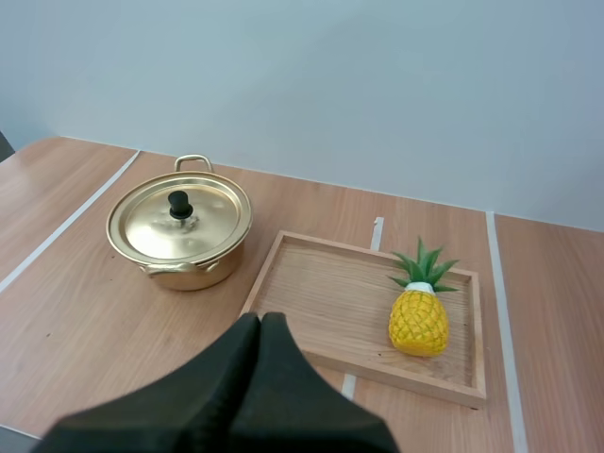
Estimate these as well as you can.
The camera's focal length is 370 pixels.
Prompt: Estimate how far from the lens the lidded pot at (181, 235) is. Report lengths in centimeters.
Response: around 42.6 centimeters

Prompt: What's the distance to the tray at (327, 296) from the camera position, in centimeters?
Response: around 44.7 centimeters

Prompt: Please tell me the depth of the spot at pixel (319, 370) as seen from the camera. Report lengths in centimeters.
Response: around 38.9 centimeters

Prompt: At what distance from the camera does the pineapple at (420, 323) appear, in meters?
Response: around 0.360 meters

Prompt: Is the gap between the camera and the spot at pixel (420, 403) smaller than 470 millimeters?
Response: yes

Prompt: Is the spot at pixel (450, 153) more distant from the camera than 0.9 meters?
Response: no

